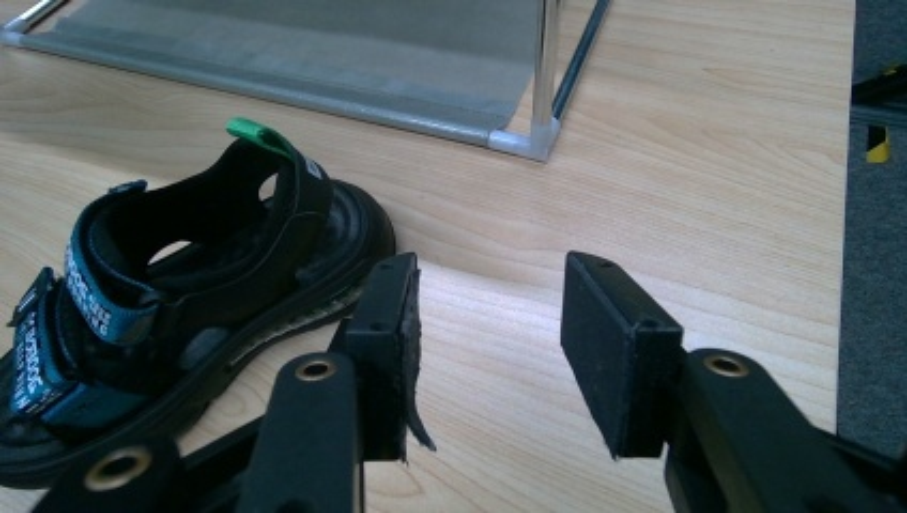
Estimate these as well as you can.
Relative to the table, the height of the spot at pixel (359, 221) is 1.3 inches.
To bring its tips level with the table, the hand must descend 4.2 inches.
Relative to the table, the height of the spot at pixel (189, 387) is 0.8 inches.
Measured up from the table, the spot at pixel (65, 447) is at 1.2 inches.
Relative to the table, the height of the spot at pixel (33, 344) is 2.5 inches.
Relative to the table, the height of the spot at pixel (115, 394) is 1.7 inches.
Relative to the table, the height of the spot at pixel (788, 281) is 0.0 inches.
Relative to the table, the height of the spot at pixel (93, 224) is 3.5 inches.
